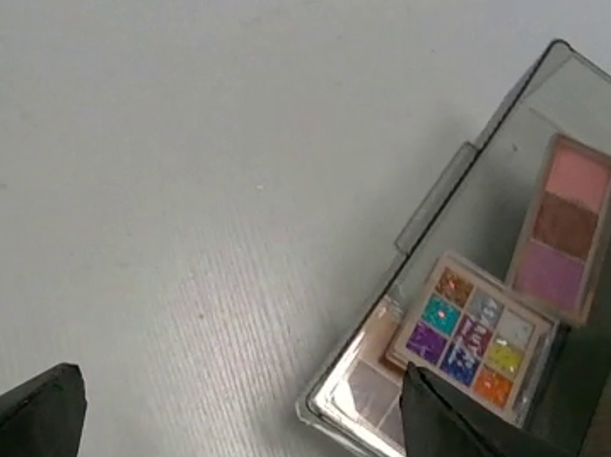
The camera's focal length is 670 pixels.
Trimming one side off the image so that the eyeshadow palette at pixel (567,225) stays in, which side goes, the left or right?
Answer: left
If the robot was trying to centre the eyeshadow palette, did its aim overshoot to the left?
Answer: yes
